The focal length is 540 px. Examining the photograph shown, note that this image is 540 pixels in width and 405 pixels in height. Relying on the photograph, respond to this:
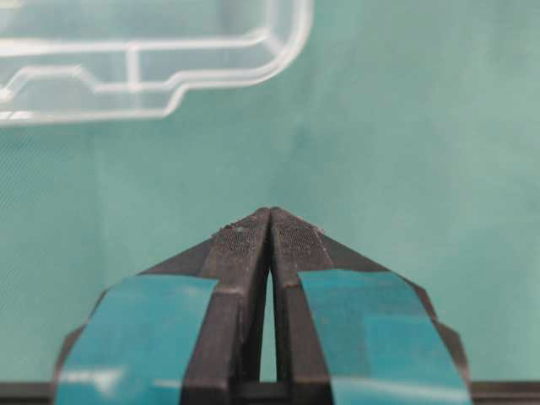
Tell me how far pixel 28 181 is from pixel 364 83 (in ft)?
0.504

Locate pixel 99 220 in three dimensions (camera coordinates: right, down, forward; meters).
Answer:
(-0.071, 0.010, 0.238)

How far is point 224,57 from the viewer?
0.749ft

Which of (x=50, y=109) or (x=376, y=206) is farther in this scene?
(x=376, y=206)

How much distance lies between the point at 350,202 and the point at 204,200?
2.72 inches

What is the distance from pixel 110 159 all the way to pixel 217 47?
66mm

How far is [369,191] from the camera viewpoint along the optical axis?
0.255 m

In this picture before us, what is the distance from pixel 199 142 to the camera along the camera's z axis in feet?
0.774

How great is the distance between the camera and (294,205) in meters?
0.250

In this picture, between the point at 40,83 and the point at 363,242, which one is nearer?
the point at 40,83

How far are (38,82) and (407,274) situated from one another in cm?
19.3

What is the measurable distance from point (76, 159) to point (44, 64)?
0.040m

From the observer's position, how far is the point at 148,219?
0.790 feet

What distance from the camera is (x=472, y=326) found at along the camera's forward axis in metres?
0.284

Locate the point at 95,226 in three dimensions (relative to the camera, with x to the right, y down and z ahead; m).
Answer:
(-0.073, 0.012, 0.238)

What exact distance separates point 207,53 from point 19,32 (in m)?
0.074

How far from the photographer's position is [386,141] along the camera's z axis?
251 mm

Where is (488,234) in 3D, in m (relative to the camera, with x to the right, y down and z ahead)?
(0.116, 0.018, 0.272)

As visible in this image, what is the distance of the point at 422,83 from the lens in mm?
247

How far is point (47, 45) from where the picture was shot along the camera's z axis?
21.5 cm
